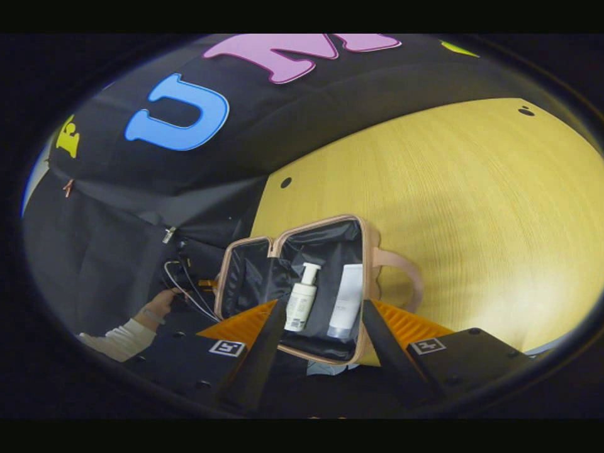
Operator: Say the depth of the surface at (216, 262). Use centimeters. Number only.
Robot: 76
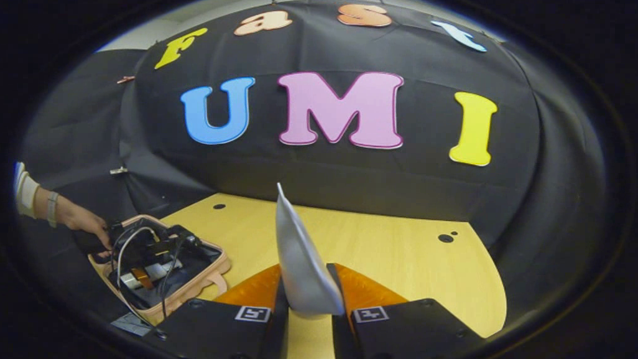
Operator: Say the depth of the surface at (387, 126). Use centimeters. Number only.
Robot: 52
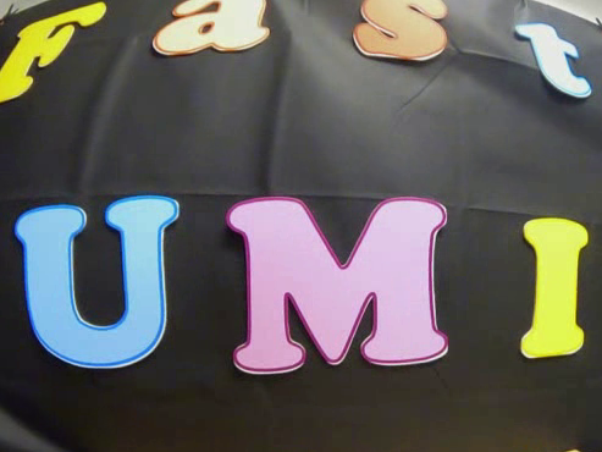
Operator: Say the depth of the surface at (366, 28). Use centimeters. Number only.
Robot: 73
